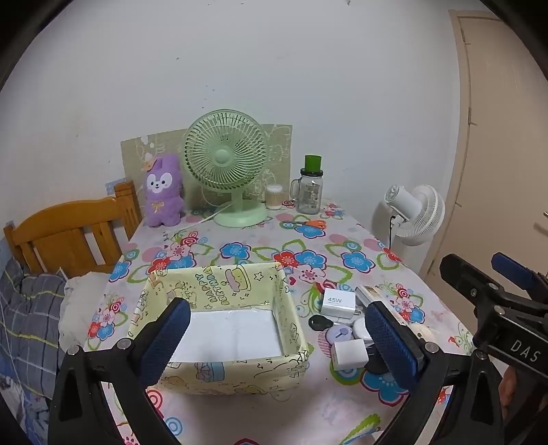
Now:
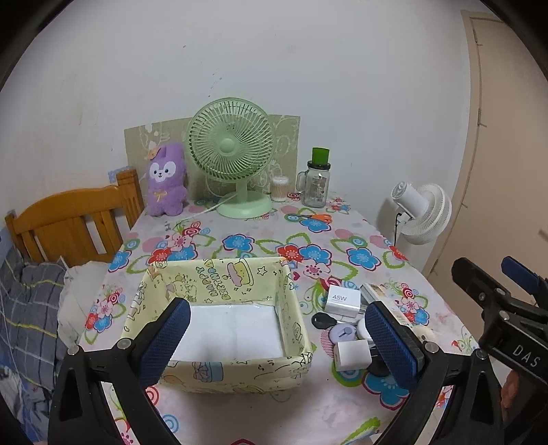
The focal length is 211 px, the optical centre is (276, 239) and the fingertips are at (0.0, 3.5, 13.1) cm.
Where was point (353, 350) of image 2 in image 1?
[350, 350]
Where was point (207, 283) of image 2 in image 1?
[207, 290]
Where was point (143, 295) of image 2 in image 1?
[145, 302]
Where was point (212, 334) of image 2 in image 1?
[213, 338]
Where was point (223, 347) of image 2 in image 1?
[223, 350]
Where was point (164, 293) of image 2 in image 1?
[165, 300]
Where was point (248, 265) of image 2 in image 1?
[245, 270]
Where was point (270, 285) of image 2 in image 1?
[267, 290]
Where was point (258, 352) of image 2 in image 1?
[257, 353]
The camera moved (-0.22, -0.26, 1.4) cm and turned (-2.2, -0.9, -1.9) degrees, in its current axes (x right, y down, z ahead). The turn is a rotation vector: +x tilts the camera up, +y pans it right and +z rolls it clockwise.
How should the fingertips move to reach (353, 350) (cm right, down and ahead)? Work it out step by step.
In image 1: (350, 350)
Lens distortion: too large to triangulate
Depth by eye ≈ 24.1 cm
Right of the camera ≈ 10.4 cm
Down from the camera ≈ 15.0 cm
From the fingertips = (right, down, depth) - fingertips = (10.4, 15.0, 24.1) - (0.0, 3.5, 13.1) = (10.4, 11.5, 11.0) cm
Between the fingers? no
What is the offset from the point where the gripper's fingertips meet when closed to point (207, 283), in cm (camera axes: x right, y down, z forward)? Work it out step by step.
In image 1: (207, 290)
Lens distortion: small
Corrected for the turn = (207, 290) rotated by (2.2, 0.9, 1.9) degrees = (210, 279)
Shift in y = 279 - 283 = -4 px, too small to triangulate
Depth by eye ≈ 28.7 cm
Right of the camera ≈ -9.8 cm
Down from the camera ≈ 6.4 cm
From the fingertips = (right, down, depth) - fingertips = (-9.8, 6.4, 28.7) - (0.0, 3.5, 13.1) = (-9.8, 2.9, 15.6) cm
Between the fingers? no
